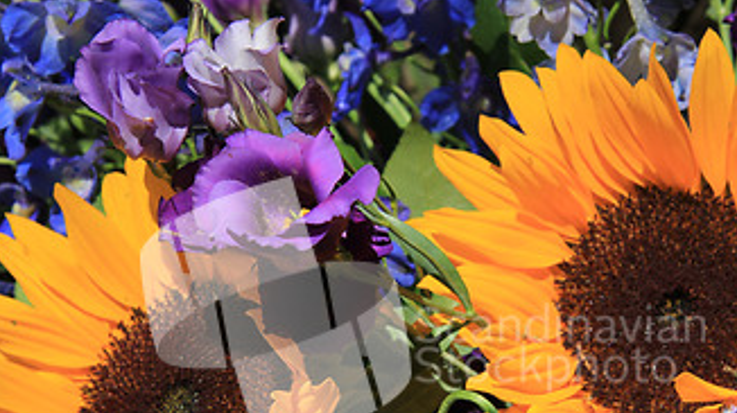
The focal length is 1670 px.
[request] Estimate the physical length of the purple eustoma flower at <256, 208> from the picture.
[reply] 5.2 cm
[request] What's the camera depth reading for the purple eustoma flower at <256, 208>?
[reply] 42.2 cm
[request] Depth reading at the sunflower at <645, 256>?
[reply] 49.7 cm
